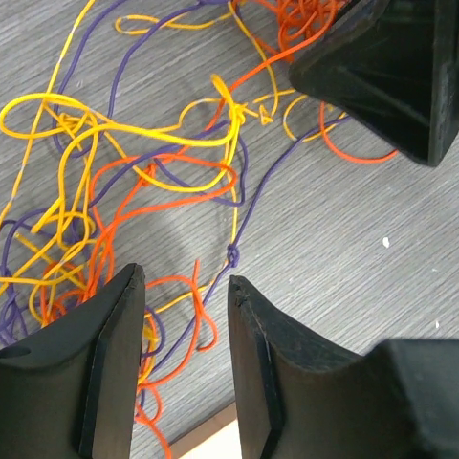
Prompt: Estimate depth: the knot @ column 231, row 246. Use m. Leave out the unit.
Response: 0.214

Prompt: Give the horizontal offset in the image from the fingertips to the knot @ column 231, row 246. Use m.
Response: 0.023 to the right

